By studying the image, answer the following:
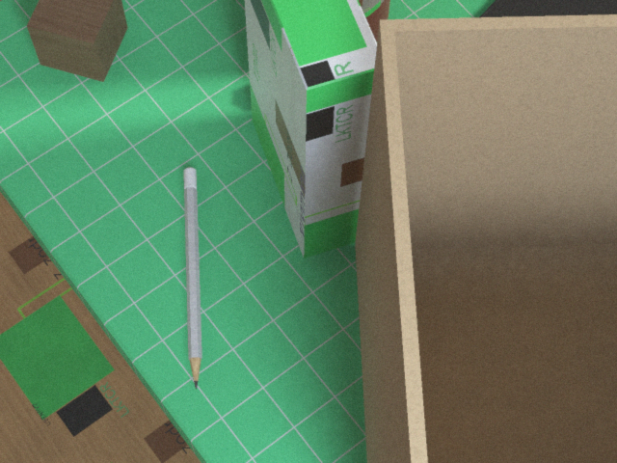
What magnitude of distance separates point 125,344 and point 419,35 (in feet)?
0.873

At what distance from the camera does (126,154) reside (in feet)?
2.323

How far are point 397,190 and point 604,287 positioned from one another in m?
0.260

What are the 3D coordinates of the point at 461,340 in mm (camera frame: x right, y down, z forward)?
(84, 60, 658)

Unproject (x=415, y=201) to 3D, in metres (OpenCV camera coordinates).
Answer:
(0.056, -0.016, 0.625)

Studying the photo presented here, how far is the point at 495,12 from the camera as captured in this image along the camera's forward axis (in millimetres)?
744

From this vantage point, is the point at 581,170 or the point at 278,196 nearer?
the point at 581,170

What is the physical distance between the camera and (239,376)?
651 millimetres

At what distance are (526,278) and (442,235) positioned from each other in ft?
0.178

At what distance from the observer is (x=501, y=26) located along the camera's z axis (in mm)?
485

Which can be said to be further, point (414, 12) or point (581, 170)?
point (414, 12)

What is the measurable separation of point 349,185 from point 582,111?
5.06 inches

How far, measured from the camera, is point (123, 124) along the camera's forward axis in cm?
71.7

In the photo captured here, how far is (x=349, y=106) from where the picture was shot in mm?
542

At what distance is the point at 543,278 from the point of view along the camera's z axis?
674 mm

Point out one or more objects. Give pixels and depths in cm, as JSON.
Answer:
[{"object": "pencil", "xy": [193, 272], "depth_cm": 66.9}]

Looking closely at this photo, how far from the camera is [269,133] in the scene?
0.664 m

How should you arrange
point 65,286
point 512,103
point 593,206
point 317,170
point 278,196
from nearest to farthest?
point 512,103 < point 317,170 < point 593,206 < point 278,196 < point 65,286
